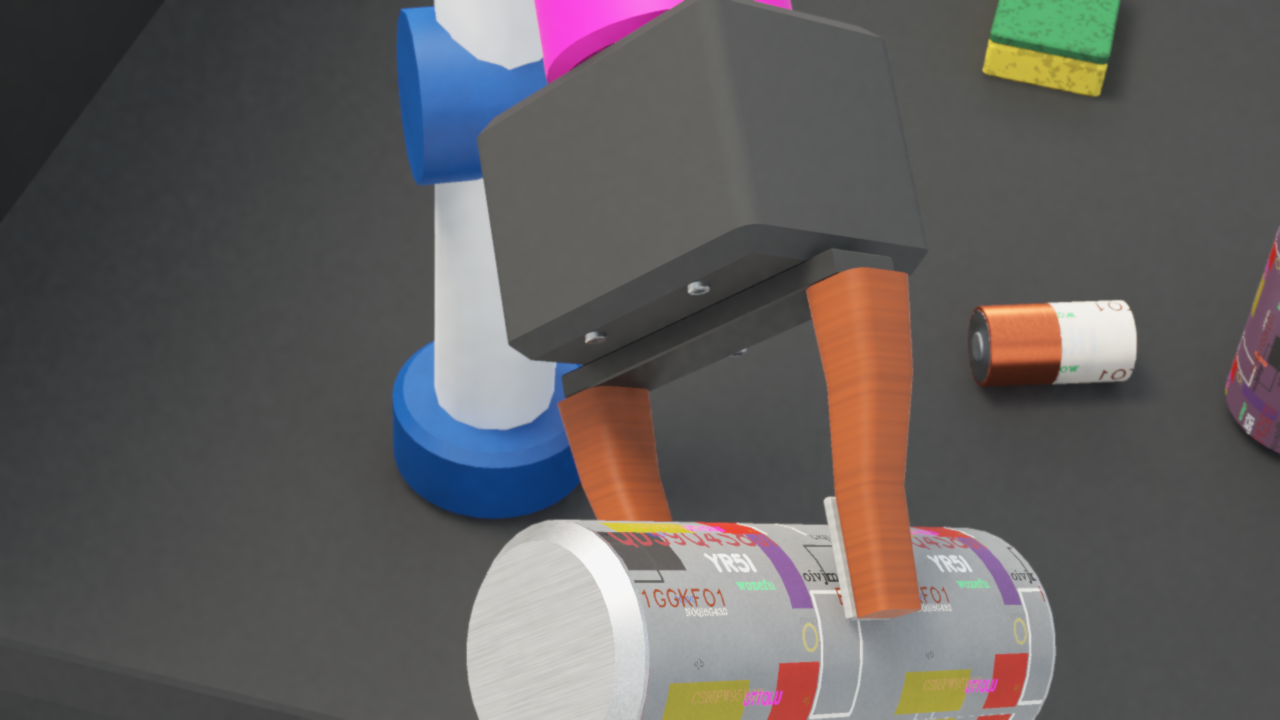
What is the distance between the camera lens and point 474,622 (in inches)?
17.47

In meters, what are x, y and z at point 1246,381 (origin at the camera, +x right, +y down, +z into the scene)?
(0.242, 0.009, 0.879)

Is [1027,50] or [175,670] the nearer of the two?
[175,670]

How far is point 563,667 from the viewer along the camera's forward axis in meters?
0.423

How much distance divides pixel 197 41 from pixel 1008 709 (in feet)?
2.197

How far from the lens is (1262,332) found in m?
0.862

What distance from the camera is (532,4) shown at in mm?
702

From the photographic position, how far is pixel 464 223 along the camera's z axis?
755 millimetres

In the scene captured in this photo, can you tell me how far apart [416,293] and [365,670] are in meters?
0.203

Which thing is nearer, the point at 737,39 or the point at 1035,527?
the point at 737,39

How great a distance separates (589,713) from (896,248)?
0.128m

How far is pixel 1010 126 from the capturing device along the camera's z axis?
1040 mm

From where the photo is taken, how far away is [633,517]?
501mm

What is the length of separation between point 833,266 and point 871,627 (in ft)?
0.247

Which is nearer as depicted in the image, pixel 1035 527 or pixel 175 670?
pixel 175 670

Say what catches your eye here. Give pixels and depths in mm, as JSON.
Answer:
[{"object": "can", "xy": [750, 628], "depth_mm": 432}]

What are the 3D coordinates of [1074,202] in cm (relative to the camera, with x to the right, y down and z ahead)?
(19.8, -7.2, 100.0)

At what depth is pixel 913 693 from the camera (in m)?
0.465
